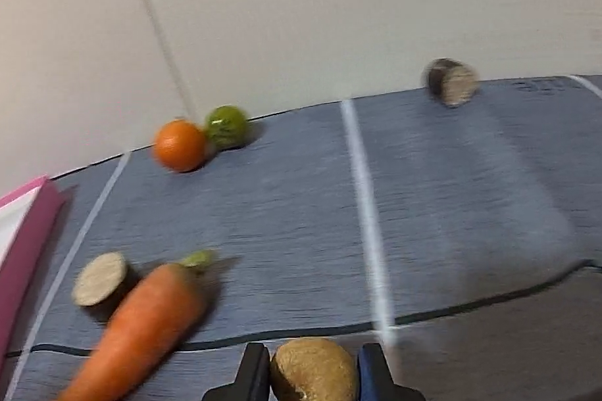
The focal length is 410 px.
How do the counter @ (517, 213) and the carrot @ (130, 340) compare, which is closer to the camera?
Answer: The carrot.
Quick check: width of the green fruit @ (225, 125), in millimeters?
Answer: 32 mm.
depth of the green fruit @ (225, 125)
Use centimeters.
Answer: 27.0 cm.
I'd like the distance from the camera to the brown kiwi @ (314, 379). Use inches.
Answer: 4.3 in.
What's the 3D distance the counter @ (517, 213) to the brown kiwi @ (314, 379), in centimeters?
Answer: 12.9 cm.
